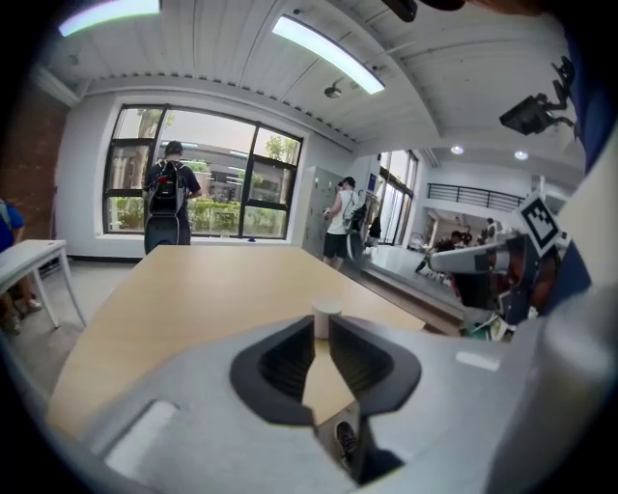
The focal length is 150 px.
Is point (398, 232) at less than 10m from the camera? yes
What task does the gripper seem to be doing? It seems to be reaching for a small whitish cylindrical object on the table.
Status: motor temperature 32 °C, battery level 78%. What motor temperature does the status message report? 32 °C
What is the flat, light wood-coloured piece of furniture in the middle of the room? A table
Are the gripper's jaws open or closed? The gripper is open, with a gap between its jaws.
